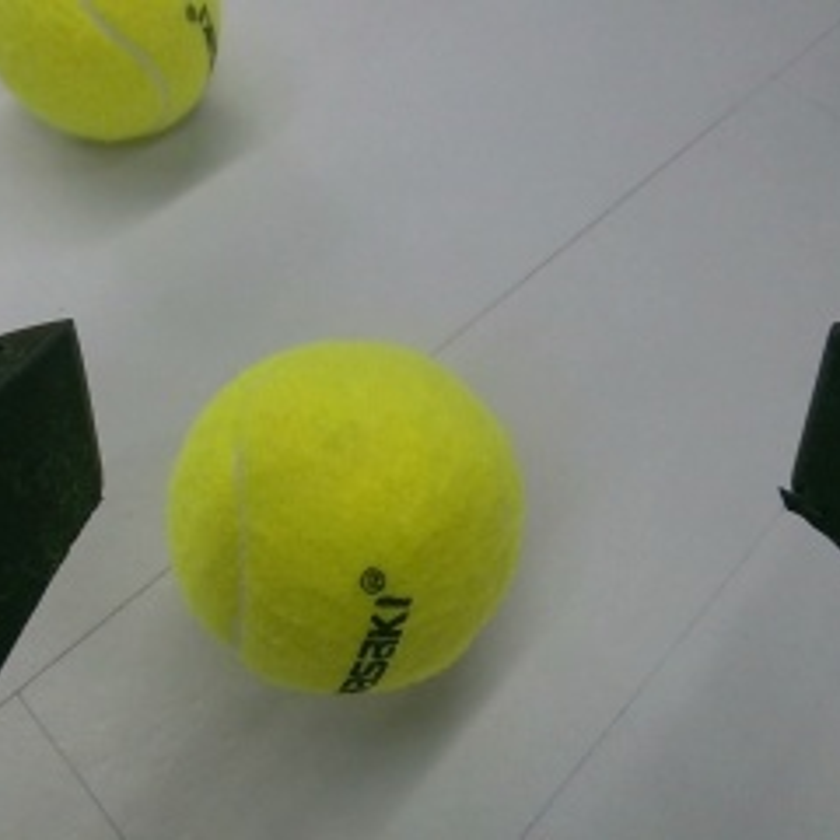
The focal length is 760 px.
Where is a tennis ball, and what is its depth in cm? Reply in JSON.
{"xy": [344, 495], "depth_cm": 11.4}
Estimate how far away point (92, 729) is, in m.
0.144
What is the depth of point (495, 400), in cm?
19.1
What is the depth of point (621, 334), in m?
0.206
